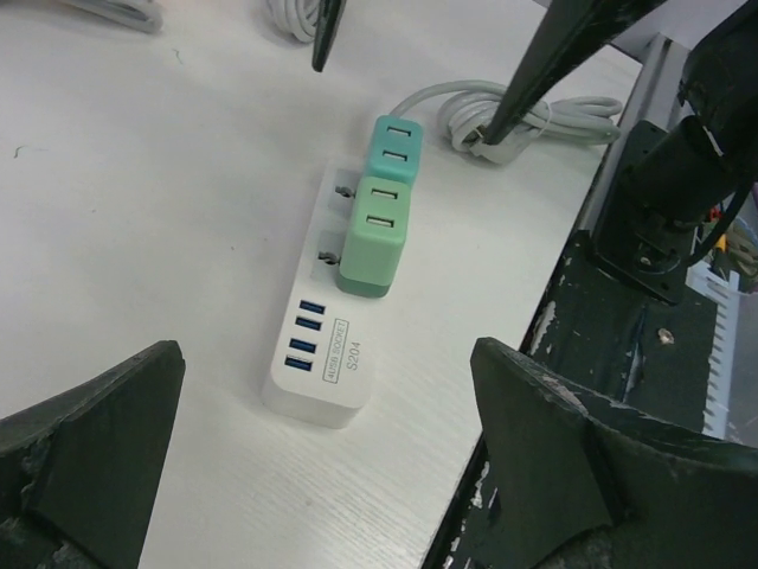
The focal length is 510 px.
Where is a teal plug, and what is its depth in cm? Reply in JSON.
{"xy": [397, 139], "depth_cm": 26.2}
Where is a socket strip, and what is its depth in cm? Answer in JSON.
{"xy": [316, 385], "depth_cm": 23.3}
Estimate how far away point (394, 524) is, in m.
0.239
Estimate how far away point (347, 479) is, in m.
0.245
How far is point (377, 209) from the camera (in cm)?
23.5
